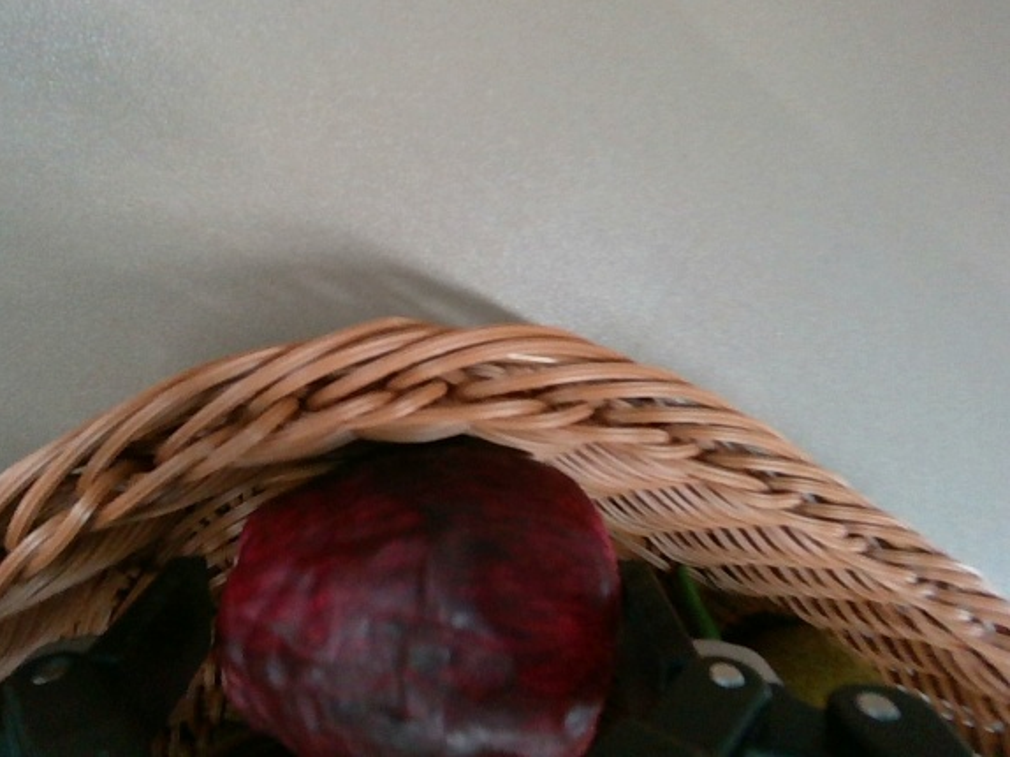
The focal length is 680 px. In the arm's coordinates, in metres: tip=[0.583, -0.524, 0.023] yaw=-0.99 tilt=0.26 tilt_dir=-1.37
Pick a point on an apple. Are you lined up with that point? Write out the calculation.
Apple: at (421, 608)
Going straight down, the gripper lands at: (409, 600)
Error right in the picture ≈ -0.004 m
Error up in the picture ≈ 0.024 m
Picture right, in the arm's axes = (cos(yaw), sin(yaw)) = (cos(-0.99), sin(-0.99)) = (0.549, -0.836)
Picture up, in the arm's axes = (-sin(yaw), cos(yaw)) = (0.836, 0.549)
Move = error right * picture right + error up * picture up = -0.004 * (0.549, -0.836) + 0.024 * (0.836, 0.549) = (0.018, 0.017) m
New position = tip + move = (0.583, -0.524) + (0.018, 0.017) = (0.601, -0.507) m
Distance to move = sqrt(0.018^2 + 0.017^2) = 0.025 m
Lined up (within 0.02 m)? 0.025 >= 0.02, so no
